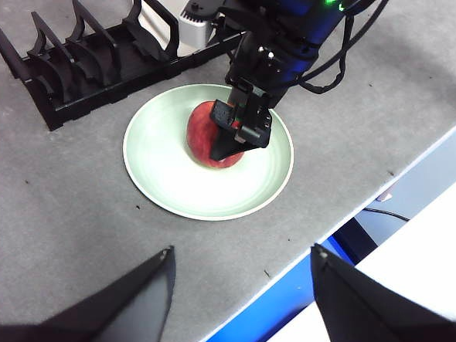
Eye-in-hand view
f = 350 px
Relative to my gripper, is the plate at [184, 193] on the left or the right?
Left, as far as I can tell.
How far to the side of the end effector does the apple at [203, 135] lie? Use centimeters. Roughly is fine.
Close to 4 centimetres to the left.
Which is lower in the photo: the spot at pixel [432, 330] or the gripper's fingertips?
The spot at pixel [432, 330] is lower in the photo.
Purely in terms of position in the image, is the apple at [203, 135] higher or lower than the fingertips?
In the image, the apple at [203, 135] appears higher than the fingertips.
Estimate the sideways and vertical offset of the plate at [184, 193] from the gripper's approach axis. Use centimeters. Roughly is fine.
The gripper should go 7 centimetres to the left and 8 centimetres down.
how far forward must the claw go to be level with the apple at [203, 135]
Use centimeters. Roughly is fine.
About 26 centimetres.
